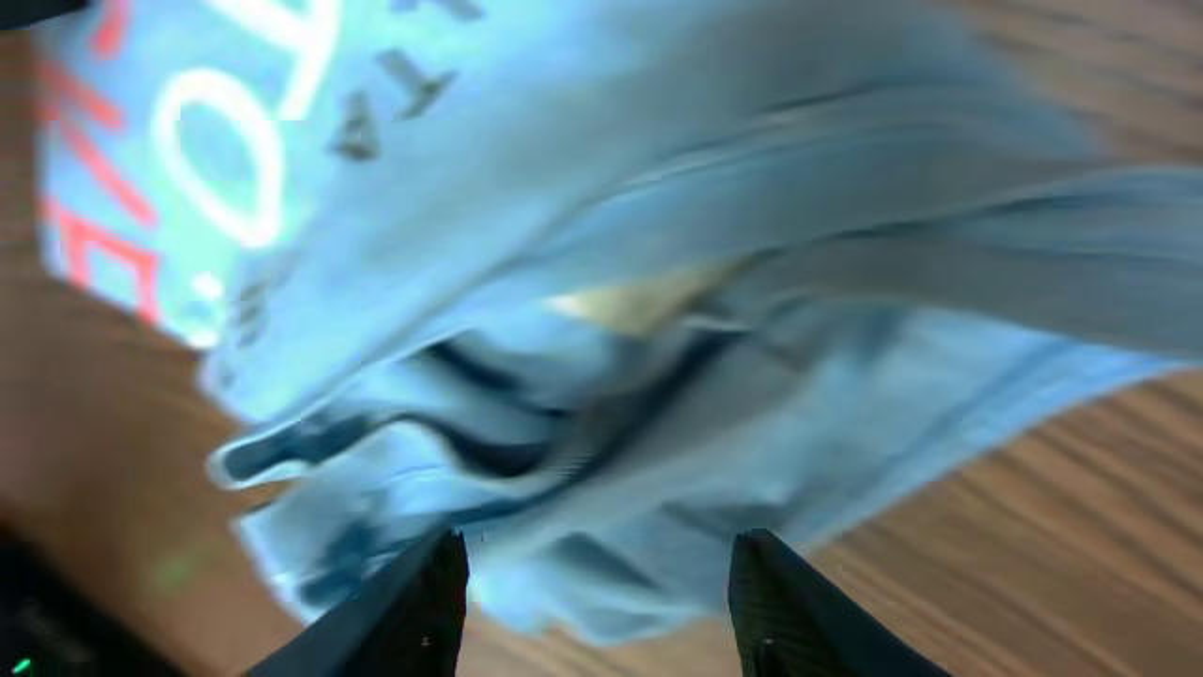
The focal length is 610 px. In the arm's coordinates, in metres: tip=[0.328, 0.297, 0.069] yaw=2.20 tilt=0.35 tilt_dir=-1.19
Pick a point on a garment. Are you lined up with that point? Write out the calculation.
Garment: pixel (775, 170)
Going straight down, the gripper lands at: (691, 379)
Error right in the image ≈ 0.016 m
Error up in the image ≈ 0.055 m
Image right, in the arm's axes = (cos(yaw), sin(yaw)) = (cos(2.20), sin(2.20)) = (-0.589, 0.808)
Image up, in the arm's axes = (-sin(yaw), cos(yaw)) = (-0.808, -0.589)
Move = error right * image right + error up * image up = 0.016 * (-0.589, 0.808) + 0.055 * (-0.808, -0.589) = (-0.054, -0.019) m
Goal = tip + move = (0.328, 0.297) + (-0.054, -0.019) = (0.274, 0.278) m
Distance to move = sqrt((-0.054)^2 + (-0.019)^2) = 0.057 m
Lined up (within 0.02 m)? 0.057 >= 0.02, so no
